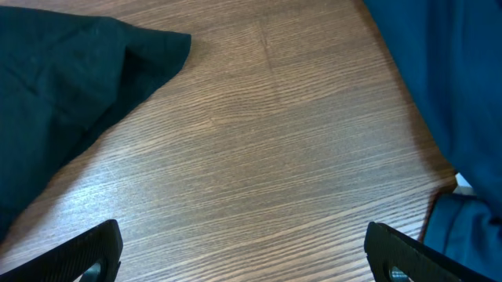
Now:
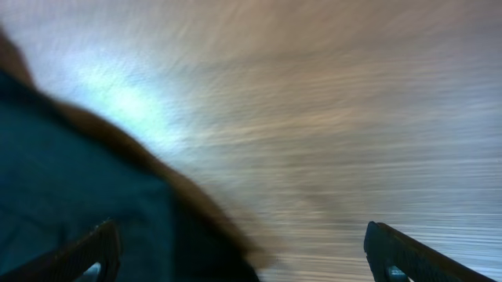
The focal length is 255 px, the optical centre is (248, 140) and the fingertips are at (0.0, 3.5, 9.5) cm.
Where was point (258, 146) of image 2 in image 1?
[163, 150]
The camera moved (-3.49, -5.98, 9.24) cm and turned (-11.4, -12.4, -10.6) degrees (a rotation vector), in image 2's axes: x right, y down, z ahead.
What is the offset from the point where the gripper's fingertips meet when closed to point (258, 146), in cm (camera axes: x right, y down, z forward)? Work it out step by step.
In image 1: (163, 150)
Lens distortion: small
Corrected for the turn = (163, 150) rotated by (11.4, 12.4, 10.6) degrees = (224, 89)
Shift in y = 89 − 146 = -57 px
Pixels from centre = 89 − 140 = -51 px
Depth = (focal length × move down − pixels from centre × move ahead) / shift = (255 × (-5.98) − (-51) × 9.24) / (-57) = (-1524.9 − (-471.24)) / (-57) = -1053.66 / (-57) = 18.5 cm
Right of the camera = (x − centre x) × depth / focal length = (258 − 248) × 18.5 / 255 = 0.7 cm
Down from the camera = (y − centre y) × depth / focal length = (146 − 140) × 18.5 / 255 = 0.4 cm
Offset = (right, down, depth) − fingertips = (0.7, 0.4, 18.5) − (0.0, 3.5, 9.5) = (0.7, -3.1, 9.0) cm
Between the fingers? no
